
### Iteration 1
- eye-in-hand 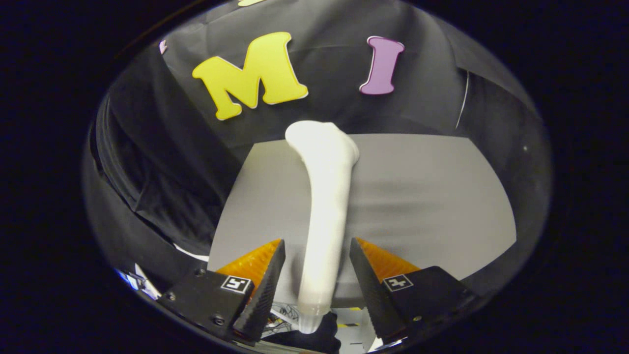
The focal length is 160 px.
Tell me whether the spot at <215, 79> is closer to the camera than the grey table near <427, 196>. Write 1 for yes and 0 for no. 0
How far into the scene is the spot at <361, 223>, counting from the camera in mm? 191 millimeters

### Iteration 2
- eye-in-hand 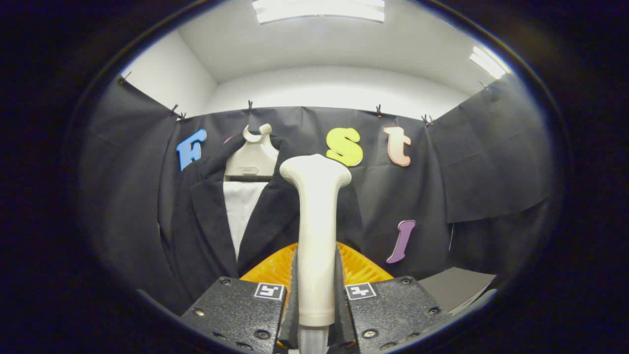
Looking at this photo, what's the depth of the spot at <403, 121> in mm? 891 millimeters
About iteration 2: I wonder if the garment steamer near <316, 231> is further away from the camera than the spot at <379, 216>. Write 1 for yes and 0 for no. 0
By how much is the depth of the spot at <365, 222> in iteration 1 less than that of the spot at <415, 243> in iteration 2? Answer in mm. 561 millimeters
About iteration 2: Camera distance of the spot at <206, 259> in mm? 210 millimeters
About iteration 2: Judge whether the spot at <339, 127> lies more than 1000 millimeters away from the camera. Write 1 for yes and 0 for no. 0
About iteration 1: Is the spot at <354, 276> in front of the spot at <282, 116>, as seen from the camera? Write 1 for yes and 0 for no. 1
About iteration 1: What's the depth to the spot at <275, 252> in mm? 116 millimeters
